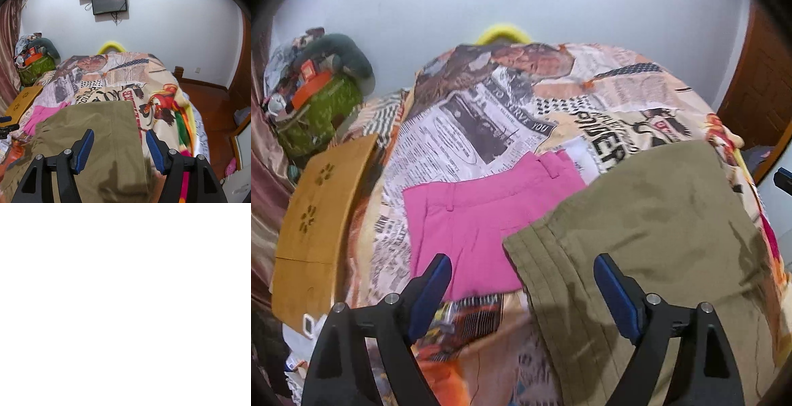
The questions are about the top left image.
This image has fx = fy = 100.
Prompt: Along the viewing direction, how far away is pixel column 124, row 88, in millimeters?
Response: 436mm

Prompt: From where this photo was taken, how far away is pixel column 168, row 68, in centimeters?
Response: 135.1cm

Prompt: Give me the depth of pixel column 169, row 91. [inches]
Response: 12.8in

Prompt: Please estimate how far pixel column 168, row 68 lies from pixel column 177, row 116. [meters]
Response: 1.261m

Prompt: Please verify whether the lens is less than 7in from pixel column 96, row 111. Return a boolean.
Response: false

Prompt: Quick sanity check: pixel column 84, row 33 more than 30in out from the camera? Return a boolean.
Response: true

